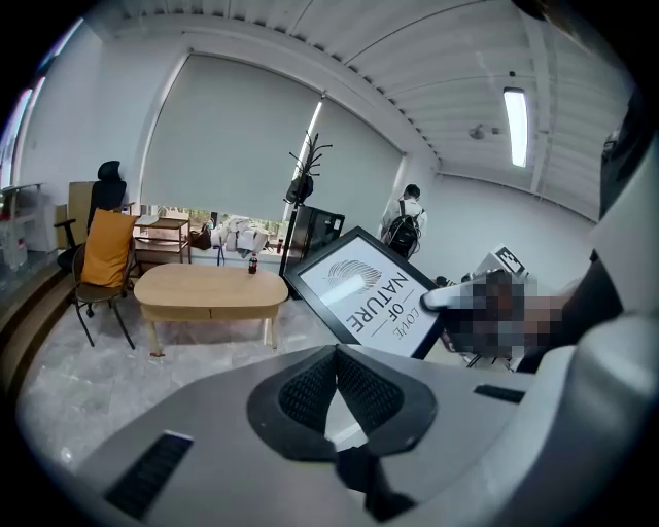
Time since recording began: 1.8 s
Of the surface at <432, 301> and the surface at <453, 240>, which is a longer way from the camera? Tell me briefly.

The surface at <453, 240> is deeper.

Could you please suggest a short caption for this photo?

Gripper view of a bright room

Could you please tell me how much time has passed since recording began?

1.8 s

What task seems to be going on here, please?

Handling a framed sign

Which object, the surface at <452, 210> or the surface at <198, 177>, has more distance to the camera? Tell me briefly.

That's the surface at <452, 210>.

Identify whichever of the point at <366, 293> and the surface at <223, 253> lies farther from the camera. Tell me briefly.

It's the surface at <223, 253>.

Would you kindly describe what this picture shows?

A wide-angle view from a gripper shows a bright room with a tilted black-framed sign, a wooden table, chairs, large window blinds and a person with a backpack in the background.

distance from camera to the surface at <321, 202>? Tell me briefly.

Around 2.03 m.

